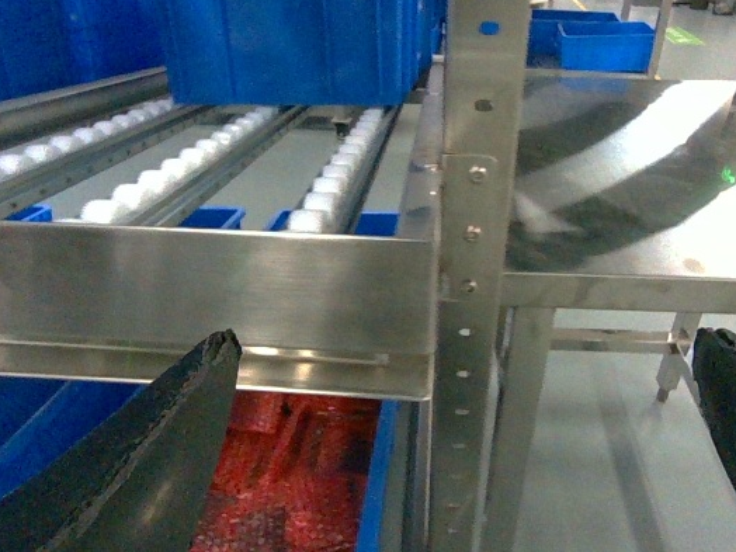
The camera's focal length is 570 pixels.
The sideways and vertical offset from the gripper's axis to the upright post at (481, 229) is 4cm right and 14cm down.
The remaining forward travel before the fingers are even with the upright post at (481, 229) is 28cm.
